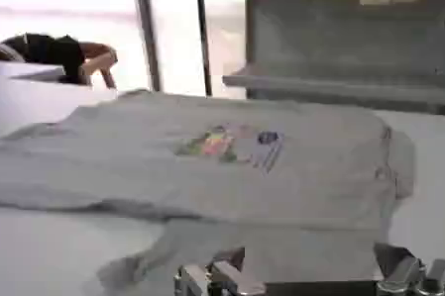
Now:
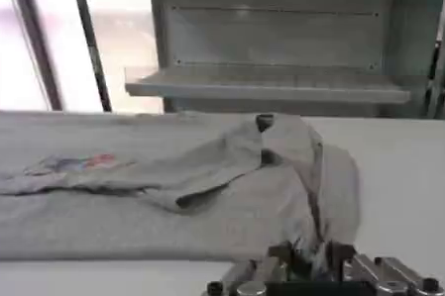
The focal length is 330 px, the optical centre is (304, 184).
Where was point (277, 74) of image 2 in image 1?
[348, 73]
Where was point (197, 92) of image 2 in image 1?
[281, 85]
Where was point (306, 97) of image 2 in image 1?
[374, 94]
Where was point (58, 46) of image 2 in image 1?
[165, 41]
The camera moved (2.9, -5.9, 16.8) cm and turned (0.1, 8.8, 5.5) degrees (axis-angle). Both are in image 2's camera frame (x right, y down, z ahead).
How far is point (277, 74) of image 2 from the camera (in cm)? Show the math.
In image 1: (348, 73)
Lens distortion: small
Corrected for the turn = (348, 73) rotated by (-0.1, -8.8, -5.5) degrees = (286, 73)
Parallax in x = 286 - 277 = 9 px, too small to triangulate
Depth ≈ 119.9 cm
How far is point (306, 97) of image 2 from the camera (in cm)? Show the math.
In image 1: (374, 94)
Lens distortion: small
Corrected for the turn = (374, 94) rotated by (-0.1, -8.8, -5.5) degrees = (314, 92)
Parallax in x = 314 - 306 = 8 px, too small to triangulate
Depth ≈ 104.0 cm
